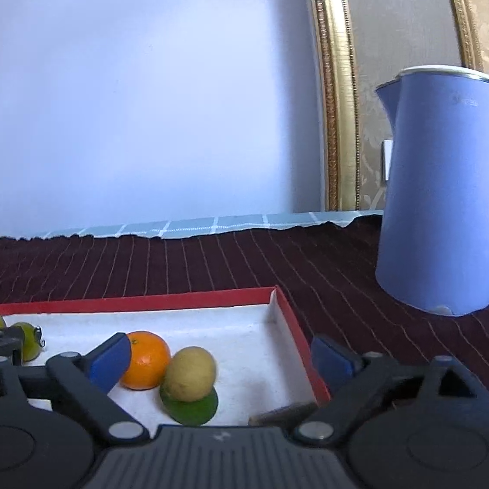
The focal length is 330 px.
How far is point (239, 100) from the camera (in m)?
0.729
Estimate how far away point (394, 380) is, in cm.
7.4
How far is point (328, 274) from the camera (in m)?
0.354
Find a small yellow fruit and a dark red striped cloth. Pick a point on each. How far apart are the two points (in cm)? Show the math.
Small yellow fruit: pixel (189, 376), depth ≈ 16.9 cm
Dark red striped cloth: pixel (323, 267), depth ≈ 37.1 cm
Difference in the image plane ≈ 14.7 cm
Depth difference = 37.1 - 16.9 = 20.2 cm
Total distance = sqrt(difference in the image plane^2 + depth difference^2) = sqrt(14.7^2 + 20.2^2) = 25.0 cm
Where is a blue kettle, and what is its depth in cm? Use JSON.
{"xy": [448, 234], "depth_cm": 23.6}
